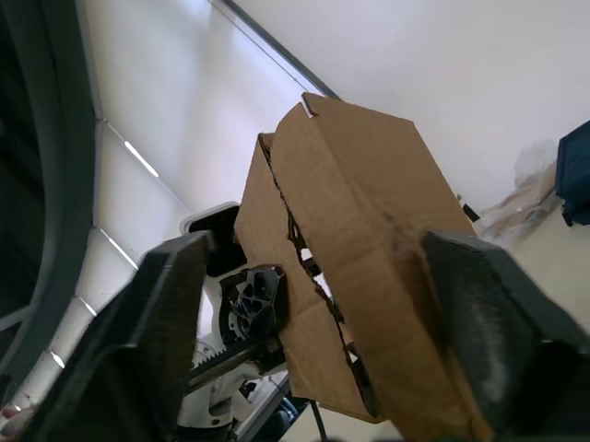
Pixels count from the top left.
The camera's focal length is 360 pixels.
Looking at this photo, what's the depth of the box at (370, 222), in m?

0.095 metres

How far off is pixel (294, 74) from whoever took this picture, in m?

1.001 metres

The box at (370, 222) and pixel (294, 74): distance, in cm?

99.1 centimetres

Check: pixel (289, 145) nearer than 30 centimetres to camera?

yes

